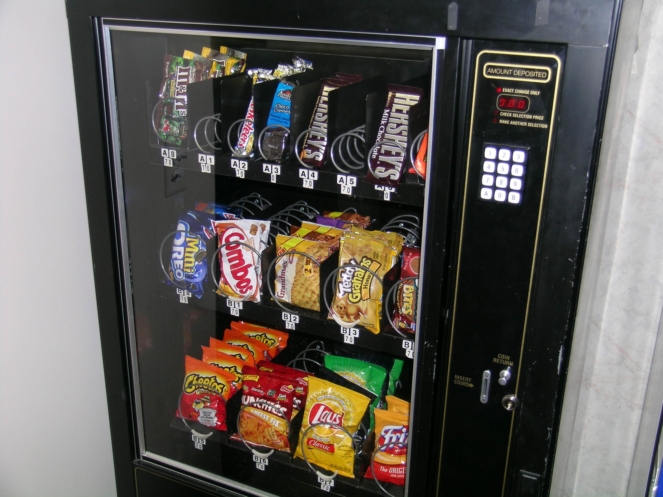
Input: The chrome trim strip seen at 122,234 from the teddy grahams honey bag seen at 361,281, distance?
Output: 0.43 m
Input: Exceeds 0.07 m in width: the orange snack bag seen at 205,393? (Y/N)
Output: Y
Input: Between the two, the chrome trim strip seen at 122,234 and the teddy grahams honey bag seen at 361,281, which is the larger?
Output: The chrome trim strip
